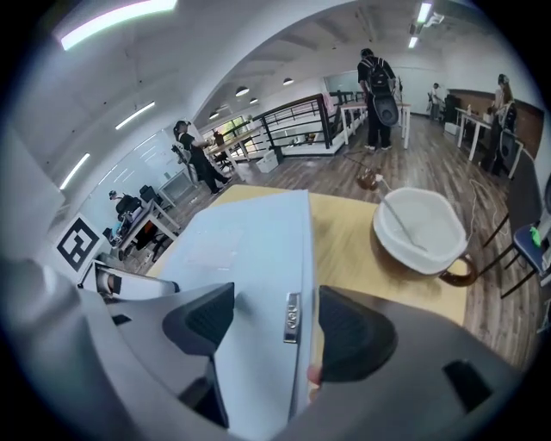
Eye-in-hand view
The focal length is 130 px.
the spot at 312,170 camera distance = 188.1 cm
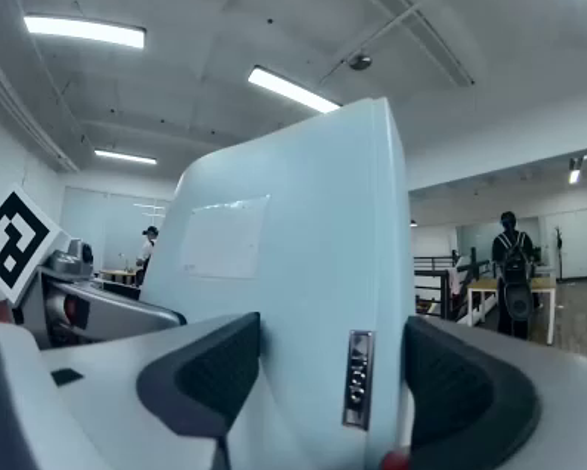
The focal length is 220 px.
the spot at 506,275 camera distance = 183.7 cm
